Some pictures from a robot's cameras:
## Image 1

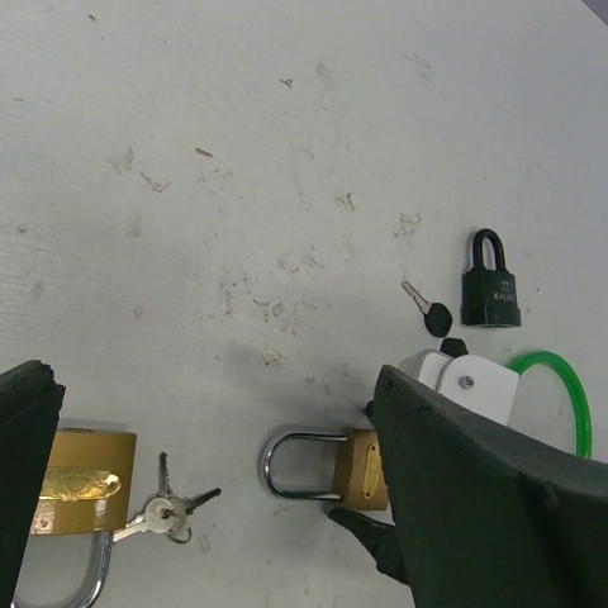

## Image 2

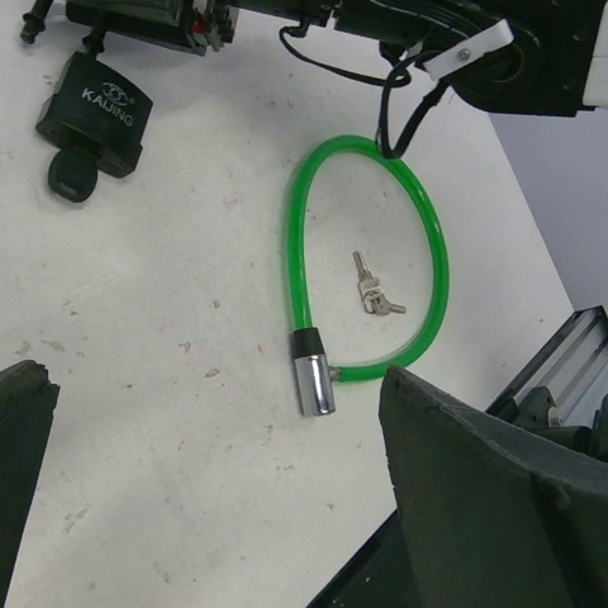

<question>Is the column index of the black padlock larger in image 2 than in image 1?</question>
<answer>no</answer>
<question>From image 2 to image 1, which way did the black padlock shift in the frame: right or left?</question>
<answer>right</answer>
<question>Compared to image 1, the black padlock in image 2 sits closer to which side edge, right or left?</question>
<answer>left</answer>
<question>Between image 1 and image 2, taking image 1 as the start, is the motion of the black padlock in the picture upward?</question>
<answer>yes</answer>
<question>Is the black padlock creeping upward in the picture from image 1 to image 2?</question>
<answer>yes</answer>
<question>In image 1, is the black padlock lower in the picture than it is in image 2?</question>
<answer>yes</answer>
